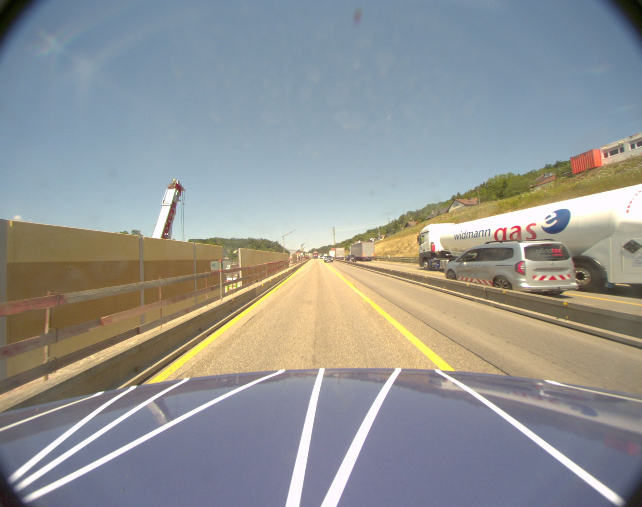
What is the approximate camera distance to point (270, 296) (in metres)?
9.57

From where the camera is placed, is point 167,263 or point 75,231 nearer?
point 75,231

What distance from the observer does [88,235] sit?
879 cm

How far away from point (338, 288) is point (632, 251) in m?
9.33

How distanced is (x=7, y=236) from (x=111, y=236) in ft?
10.8

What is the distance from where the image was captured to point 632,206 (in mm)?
6499

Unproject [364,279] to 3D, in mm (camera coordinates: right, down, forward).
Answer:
(2727, 1482, 14417)

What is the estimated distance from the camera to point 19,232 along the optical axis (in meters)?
6.76

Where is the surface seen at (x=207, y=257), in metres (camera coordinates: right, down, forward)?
(-9.24, 0.12, 18.22)

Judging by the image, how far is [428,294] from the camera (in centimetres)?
861

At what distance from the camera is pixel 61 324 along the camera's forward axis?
771cm

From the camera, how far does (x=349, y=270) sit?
22285mm

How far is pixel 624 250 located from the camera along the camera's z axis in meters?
6.61

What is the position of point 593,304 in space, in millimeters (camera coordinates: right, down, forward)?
(7617, 1357, 6333)

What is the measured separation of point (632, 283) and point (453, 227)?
9.69 meters

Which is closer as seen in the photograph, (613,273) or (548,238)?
(613,273)

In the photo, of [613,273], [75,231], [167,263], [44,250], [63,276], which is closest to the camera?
[613,273]

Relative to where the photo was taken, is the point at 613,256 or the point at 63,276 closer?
the point at 613,256

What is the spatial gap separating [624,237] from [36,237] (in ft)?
58.9

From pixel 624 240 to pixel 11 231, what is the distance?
18.0 m

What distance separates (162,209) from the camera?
21.9 meters

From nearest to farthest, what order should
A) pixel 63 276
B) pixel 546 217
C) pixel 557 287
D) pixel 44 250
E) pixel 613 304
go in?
pixel 557 287 < pixel 613 304 < pixel 44 250 < pixel 63 276 < pixel 546 217

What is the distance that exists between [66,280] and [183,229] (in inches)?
717
